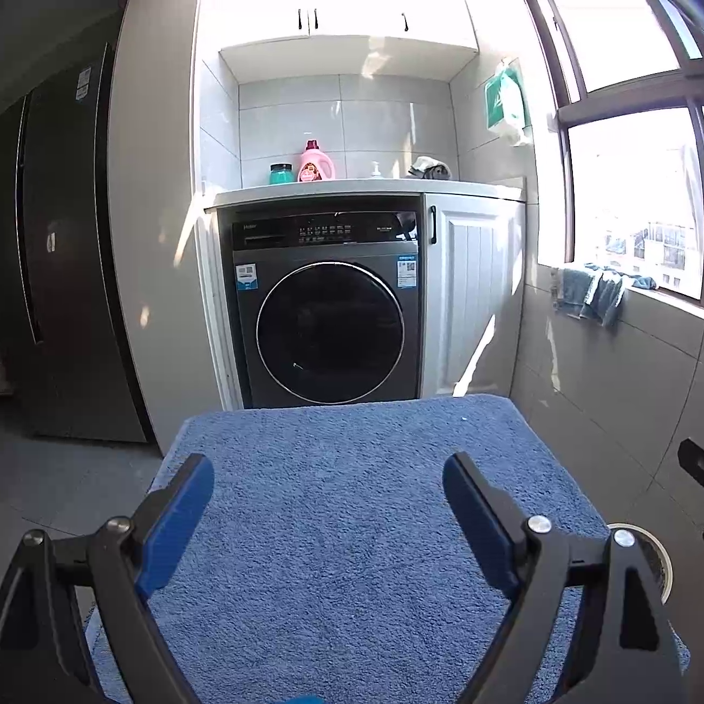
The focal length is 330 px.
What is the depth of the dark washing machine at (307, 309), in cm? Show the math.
Physical span: about 59.6 cm
Edges: (238, 313), (420, 303)
Span in the image = sqrt((420 - 238)^2 + (313 - 303)^2) = 182 px
Depth = focal length * physical span / span in the image = 330 * 59.6 / 182 = 108.1 cm
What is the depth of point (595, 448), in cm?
70.6
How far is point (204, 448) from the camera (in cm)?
48.7
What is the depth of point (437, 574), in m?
0.269
